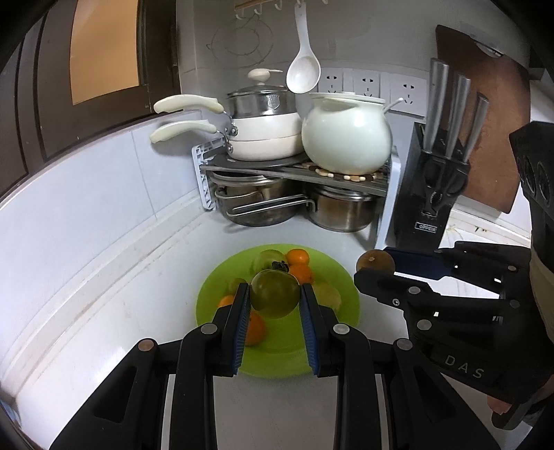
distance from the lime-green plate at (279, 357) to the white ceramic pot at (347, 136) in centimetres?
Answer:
29 centimetres
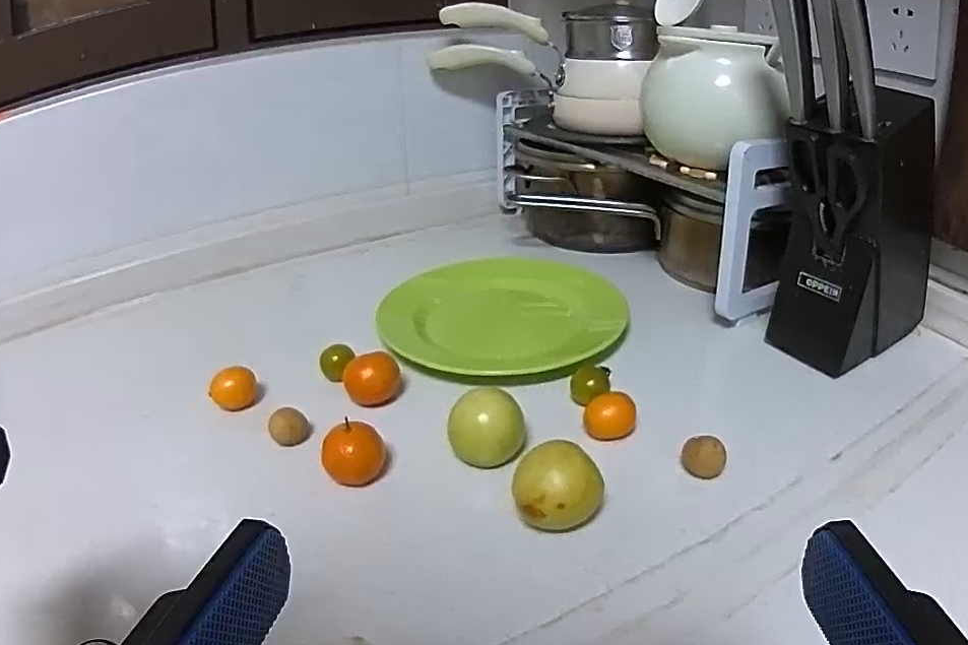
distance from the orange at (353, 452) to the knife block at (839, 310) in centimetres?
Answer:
37 centimetres
